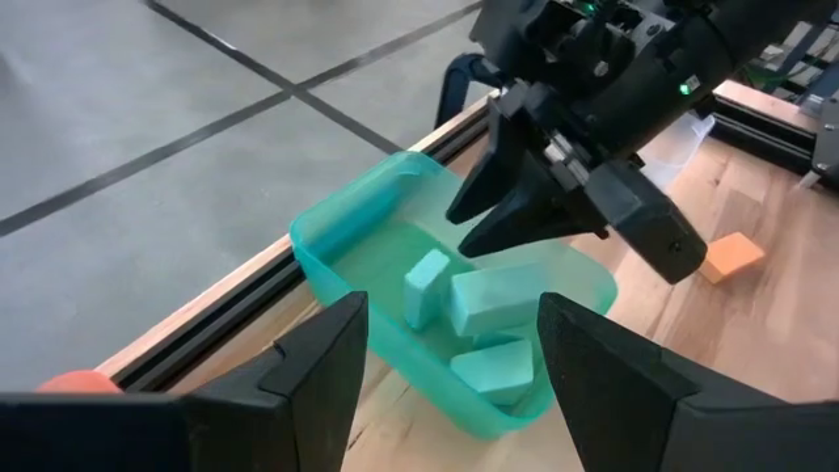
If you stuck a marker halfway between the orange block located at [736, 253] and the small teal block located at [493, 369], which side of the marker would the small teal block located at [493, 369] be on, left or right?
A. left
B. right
A
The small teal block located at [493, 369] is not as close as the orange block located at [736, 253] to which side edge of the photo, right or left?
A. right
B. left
A
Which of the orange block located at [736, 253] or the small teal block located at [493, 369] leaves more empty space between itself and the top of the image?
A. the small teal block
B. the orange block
A
